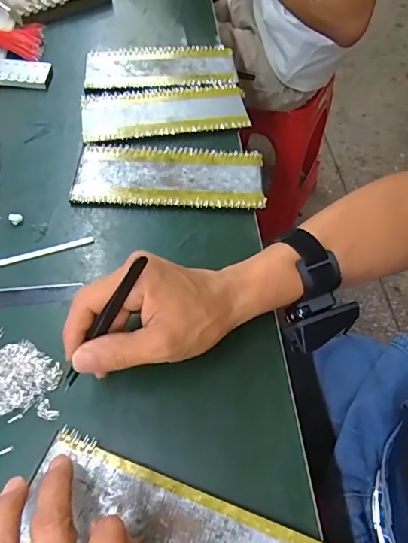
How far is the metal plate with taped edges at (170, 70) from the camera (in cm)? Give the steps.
Edges: (85, 71), (235, 64)
Real span ≈ 20.0 cm
Apparent span = sqrt((235 - 85)^2 + (71 - 64)^2) = 150 px
Focal length ≈ 420 px
Distance = focal length * real span / apparent span = 420 * 20.0 / 150 = 56.0 cm
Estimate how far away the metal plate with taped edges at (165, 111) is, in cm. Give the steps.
Edges: (81, 119), (243, 104)
Real span ≈ 19.9 cm
Apparent span = sqrt((243 - 81)^2 + (119 - 104)^2) = 163 px
Distance = focal length * real span / apparent span = 420 * 19.9 / 163 = 51.3 cm
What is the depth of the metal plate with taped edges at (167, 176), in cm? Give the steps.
Edges: (74, 175), (261, 181)
Real span ≈ 20.4 cm
Apparent span = sqrt((261 - 74)^2 + (181 - 175)^2) = 187 px
Distance = focal length * real span / apparent span = 420 * 20.4 / 187 = 45.8 cm
